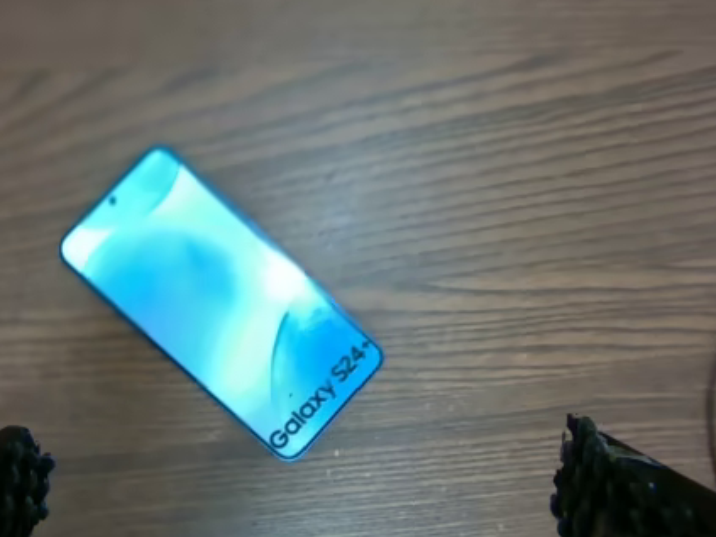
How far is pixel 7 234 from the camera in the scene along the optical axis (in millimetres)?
253

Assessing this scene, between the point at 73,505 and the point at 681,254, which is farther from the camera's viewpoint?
the point at 681,254

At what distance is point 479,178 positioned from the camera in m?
0.302

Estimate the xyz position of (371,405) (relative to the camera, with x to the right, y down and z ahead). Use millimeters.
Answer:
(6, 71, 289)

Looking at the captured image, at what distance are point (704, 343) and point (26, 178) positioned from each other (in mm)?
375

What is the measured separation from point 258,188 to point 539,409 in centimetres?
19.1

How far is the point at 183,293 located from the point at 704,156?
29.9cm

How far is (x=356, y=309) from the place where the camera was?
288 mm

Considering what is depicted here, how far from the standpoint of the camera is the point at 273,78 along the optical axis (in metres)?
0.281

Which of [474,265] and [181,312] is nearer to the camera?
[181,312]

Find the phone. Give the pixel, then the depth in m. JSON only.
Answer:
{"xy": [222, 300], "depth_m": 0.265}

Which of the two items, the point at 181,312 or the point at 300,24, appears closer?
the point at 181,312

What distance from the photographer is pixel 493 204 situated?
30.3 cm

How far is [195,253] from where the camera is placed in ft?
0.862

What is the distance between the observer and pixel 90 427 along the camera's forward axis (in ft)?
0.855

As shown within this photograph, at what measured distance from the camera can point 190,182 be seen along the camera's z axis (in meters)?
0.262

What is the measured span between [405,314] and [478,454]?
3.34 inches

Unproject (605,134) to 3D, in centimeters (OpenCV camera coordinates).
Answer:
(13.6, -7.4, 31.7)
